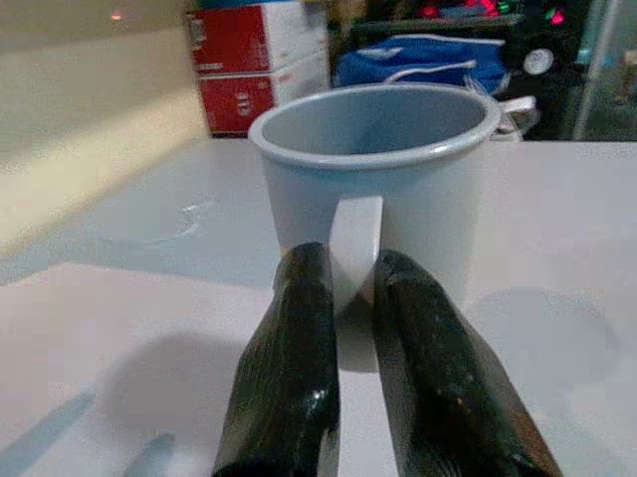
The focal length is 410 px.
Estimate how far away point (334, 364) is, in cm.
6.0
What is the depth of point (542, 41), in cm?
85.0
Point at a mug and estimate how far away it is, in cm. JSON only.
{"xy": [350, 164], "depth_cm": 9.9}
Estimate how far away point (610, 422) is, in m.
0.201
